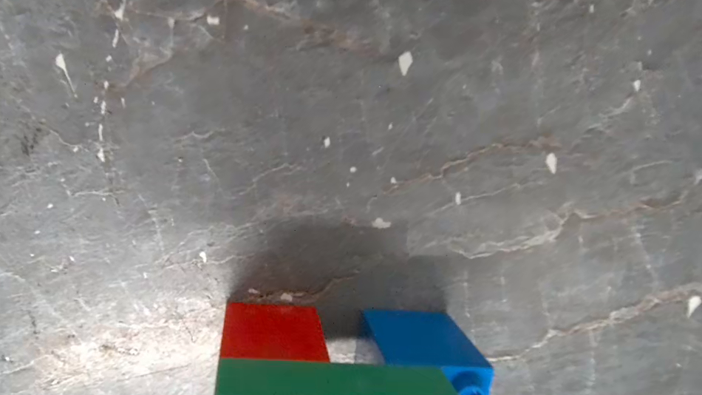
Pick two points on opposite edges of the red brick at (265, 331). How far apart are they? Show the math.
True size ≈ 3.1 cm
Edges: (223, 330), (323, 333)
Size in the image = √((323 - 223)² + (333 - 330)²) = 100 px
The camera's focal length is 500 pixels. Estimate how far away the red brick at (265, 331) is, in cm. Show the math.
Distance = focal length × true size / size in the image = 500 × 3.1 / 100 = 15.5 cm
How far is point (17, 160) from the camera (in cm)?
15.6
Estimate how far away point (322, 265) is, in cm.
17.2
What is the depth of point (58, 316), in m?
0.173
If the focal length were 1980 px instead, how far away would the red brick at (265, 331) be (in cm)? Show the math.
Distance = focal length × true size / size in the image = 1980 × 3.1 / 100 = 61.4 cm
